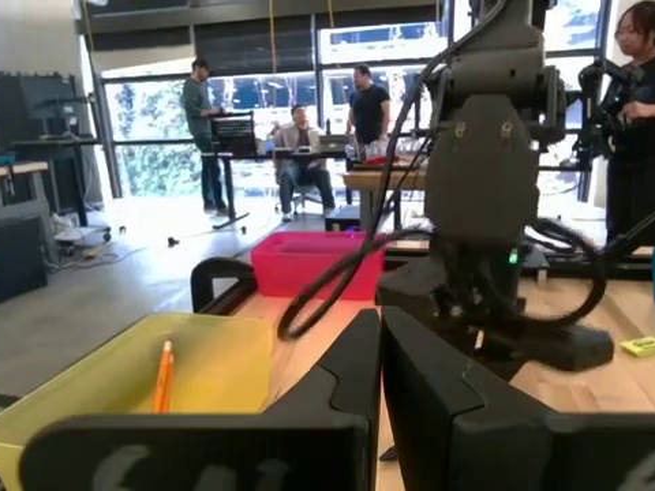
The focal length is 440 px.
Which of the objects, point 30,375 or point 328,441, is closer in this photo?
point 328,441

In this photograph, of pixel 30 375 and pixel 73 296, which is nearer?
pixel 30 375

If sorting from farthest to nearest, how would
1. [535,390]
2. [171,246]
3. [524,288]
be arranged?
[171,246] > [524,288] > [535,390]

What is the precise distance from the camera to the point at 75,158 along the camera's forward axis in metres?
3.860

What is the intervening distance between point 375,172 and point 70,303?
2098 millimetres

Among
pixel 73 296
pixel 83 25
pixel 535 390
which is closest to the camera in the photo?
pixel 535 390

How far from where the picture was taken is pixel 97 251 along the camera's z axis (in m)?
3.783

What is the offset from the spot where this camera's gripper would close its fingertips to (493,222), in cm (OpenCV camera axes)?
(7.8, -3.2, 12.8)

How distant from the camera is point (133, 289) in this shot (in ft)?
9.654

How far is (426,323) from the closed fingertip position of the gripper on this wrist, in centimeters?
17.6

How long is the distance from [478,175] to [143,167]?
488.9cm

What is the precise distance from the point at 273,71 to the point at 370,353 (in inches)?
173.36

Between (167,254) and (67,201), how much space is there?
105.1cm

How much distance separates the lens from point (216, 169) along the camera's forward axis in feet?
13.922

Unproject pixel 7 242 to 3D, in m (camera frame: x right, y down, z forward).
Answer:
(-2.032, -0.021, 2.822)

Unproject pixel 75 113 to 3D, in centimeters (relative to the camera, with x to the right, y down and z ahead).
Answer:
(-229.0, -119.8, 404.9)

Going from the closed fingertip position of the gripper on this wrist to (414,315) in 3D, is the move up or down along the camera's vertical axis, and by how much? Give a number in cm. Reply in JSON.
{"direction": "down", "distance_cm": 2.4}

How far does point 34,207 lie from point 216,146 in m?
1.544

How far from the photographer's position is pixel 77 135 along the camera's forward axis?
13.206 ft

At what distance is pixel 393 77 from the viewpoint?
12.351ft

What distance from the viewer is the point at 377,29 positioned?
382.9 cm

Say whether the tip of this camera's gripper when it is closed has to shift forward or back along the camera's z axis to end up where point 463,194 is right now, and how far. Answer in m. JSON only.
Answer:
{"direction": "forward", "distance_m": 0.132}

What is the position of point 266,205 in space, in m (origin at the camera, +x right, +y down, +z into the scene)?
(-0.580, -0.386, 4.270)

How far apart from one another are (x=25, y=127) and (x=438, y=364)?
4.564 meters

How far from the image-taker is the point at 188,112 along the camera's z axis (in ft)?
13.433

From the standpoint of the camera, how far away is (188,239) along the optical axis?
13.266 ft

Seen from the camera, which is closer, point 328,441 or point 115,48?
point 328,441
